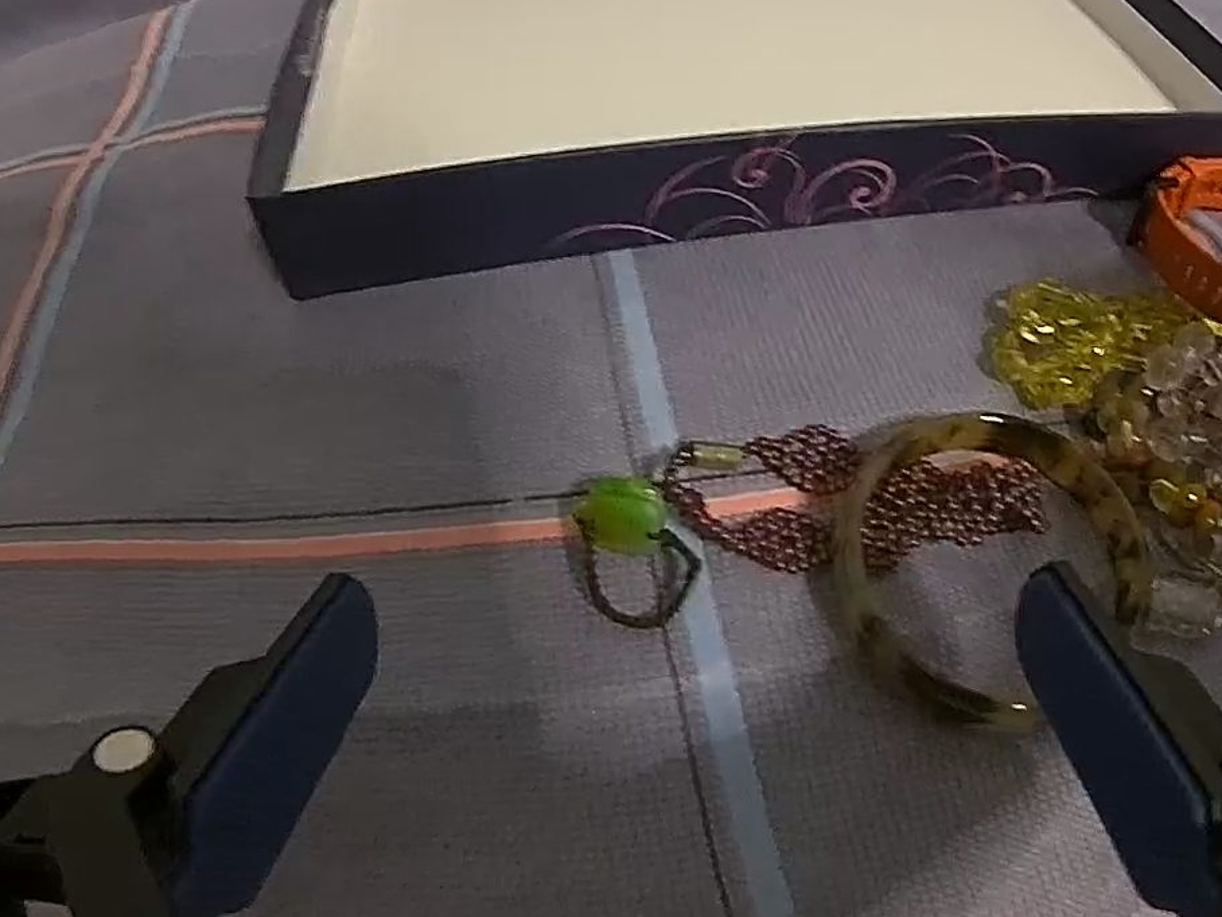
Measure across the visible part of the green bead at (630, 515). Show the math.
Real size: about 1.6 cm
Opposite edges: (574, 507), (665, 521)
Size in the image = sqrt((665 - 574)^2 + (521 - 507)^2) = 92 px
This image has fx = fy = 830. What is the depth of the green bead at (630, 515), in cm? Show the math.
Depth = focal length * real size / size in the image = 830 * 1.6 / 92 = 14.4 cm
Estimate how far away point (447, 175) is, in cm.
16.9
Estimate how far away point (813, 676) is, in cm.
13.0
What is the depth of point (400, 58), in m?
0.255
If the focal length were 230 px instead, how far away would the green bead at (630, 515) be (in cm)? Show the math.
Depth = focal length * real size / size in the image = 230 * 1.6 / 92 = 4.0 cm
